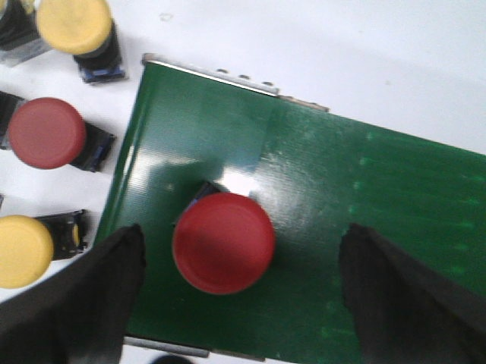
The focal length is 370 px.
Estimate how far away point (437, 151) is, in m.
0.231
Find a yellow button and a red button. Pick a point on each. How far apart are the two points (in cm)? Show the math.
Yellow button: pixel (74, 26), depth ≈ 20.0 cm
Red button: pixel (46, 128), depth ≈ 19.8 cm
Difference in the image plane ≈ 5.6 cm
Depth difference = 20.0 − 19.8 = 0.2 cm
Straight-line distance = √(difference in the image plane² + depth difference²) = √(5.6² + 0.2²) = 5.6 cm
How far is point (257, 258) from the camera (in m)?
0.154
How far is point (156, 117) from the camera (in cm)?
21.2
